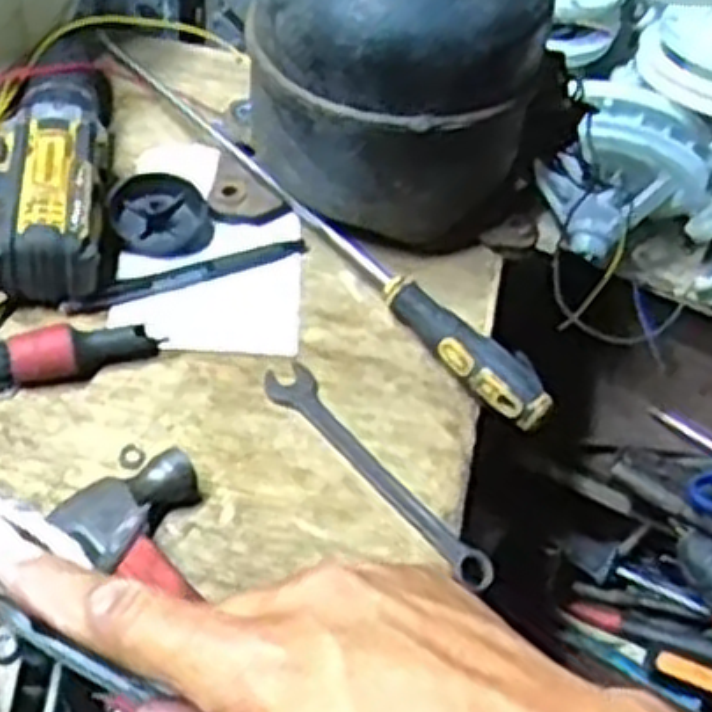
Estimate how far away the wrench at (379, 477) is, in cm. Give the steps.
Edges: (271, 371), (488, 588)
True span across the line of sight ≈ 15.3 cm
Span in pixels = √((488 - 271)² + (588 - 371)²) = 307 px
Focal length ≈ 1210 px
Distance = focal length × true span / span in pixels = 1210 × 15.3 / 307 = 60.3 cm
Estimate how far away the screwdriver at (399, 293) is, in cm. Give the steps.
Edges: (109, 55), (551, 400)
True span across the line of sight ≈ 32.7 cm
Span in pixels = √((551 - 109)² + (400 - 55)²) = 561 px
Distance = focal length × true span / span in pixels = 1210 × 32.7 / 561 = 70.5 cm
